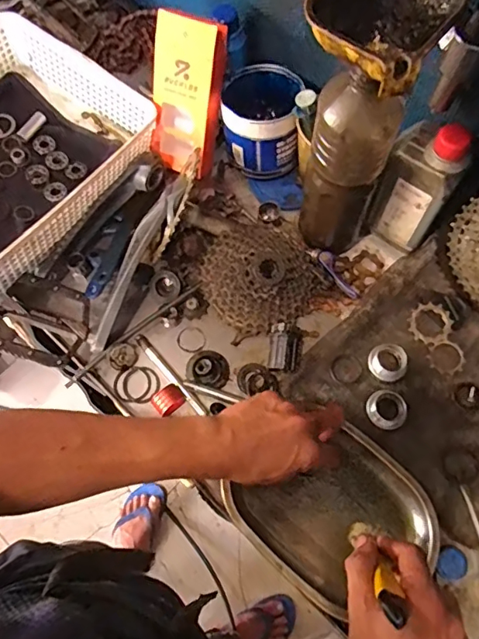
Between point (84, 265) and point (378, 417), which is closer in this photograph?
point (378, 417)

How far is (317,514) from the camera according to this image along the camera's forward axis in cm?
53.3

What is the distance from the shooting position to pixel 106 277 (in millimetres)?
592

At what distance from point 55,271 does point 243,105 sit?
1.051ft

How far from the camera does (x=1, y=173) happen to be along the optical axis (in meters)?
0.637

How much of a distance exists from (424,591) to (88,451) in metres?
0.282

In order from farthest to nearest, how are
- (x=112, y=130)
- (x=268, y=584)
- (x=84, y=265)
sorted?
(x=268, y=584), (x=112, y=130), (x=84, y=265)

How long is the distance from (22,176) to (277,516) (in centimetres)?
51.4

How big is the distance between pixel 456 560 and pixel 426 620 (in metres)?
0.158

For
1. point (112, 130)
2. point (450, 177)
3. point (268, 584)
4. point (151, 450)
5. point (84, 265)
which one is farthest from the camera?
point (268, 584)

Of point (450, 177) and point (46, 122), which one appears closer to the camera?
point (450, 177)

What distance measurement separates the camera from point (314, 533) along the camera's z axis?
20.77 inches

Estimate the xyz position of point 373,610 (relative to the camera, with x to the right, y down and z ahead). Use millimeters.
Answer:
(104, 225, 387)

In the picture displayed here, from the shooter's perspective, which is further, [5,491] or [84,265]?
[84,265]

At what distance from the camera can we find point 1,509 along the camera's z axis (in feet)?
1.246

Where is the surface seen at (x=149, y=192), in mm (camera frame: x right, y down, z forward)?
(-118, -166, 655)

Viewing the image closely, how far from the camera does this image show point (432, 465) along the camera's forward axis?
0.541 m

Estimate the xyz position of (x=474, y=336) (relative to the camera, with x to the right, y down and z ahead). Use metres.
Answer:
(0.275, 0.020, 0.585)

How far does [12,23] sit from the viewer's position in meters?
0.638

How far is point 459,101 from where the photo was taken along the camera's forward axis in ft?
1.548

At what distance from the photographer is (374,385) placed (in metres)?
0.569

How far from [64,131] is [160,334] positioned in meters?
0.317

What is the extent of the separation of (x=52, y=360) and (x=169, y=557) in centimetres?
95.0
